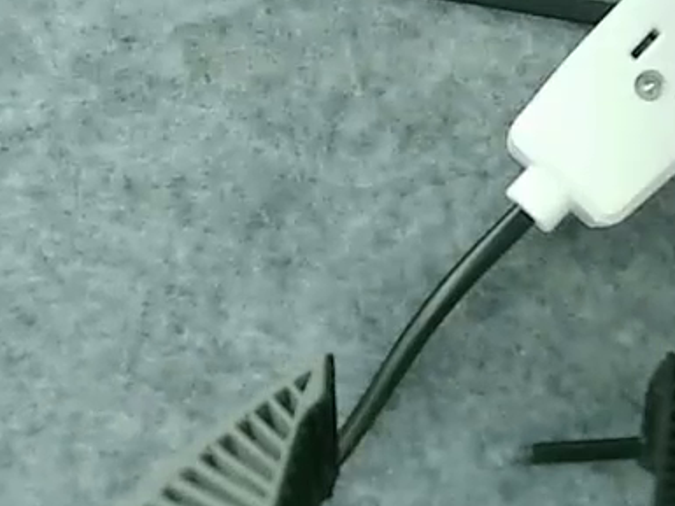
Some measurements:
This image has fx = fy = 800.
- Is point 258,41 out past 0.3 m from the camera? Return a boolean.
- False
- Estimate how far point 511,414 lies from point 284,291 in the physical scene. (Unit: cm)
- 5.1 cm.
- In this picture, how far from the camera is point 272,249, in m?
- 0.158 m.
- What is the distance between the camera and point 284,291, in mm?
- 158 mm.
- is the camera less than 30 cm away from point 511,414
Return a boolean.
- True
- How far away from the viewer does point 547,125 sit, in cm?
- 13.4 cm.
